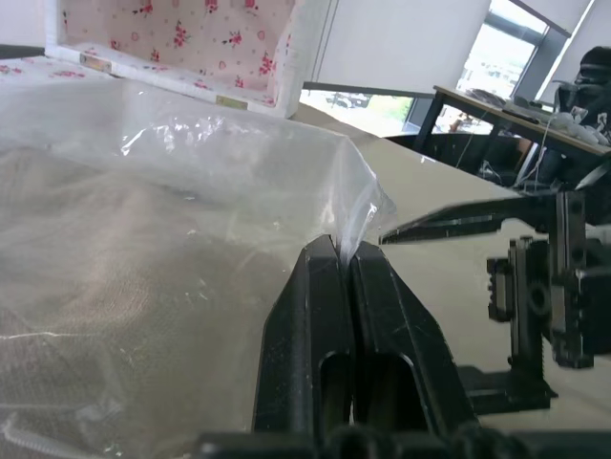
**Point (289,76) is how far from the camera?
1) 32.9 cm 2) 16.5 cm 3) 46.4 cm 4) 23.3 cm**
3

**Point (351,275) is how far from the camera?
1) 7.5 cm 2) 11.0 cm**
1

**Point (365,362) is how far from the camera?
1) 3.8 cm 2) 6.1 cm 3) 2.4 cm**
2

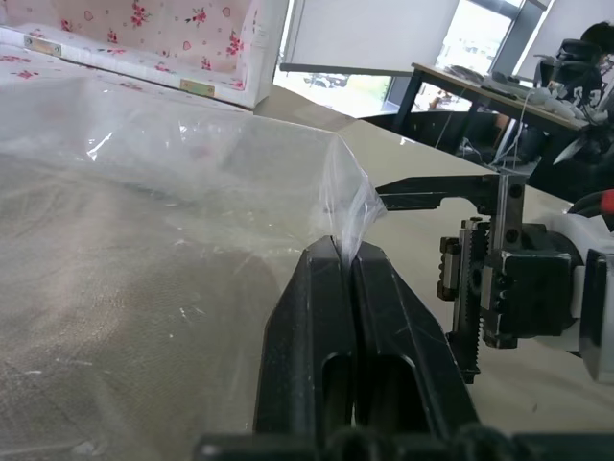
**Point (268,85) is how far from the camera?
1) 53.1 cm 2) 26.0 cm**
1

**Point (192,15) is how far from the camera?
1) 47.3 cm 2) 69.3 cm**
1

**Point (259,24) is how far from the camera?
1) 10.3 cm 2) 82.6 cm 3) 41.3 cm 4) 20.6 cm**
3

